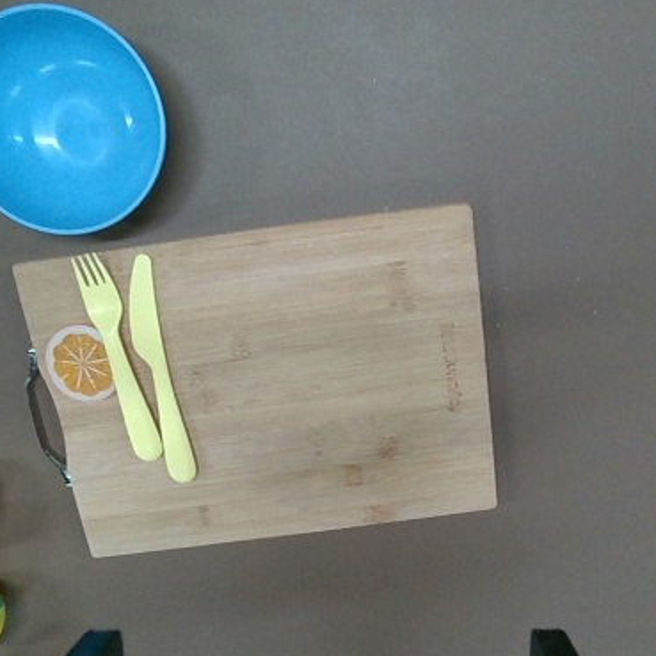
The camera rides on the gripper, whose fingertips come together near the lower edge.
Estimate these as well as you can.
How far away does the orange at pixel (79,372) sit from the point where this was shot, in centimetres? 50.4 centimeters.
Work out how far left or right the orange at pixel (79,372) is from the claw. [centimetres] Left by 20.5 centimeters.
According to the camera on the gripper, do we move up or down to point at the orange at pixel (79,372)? Up.
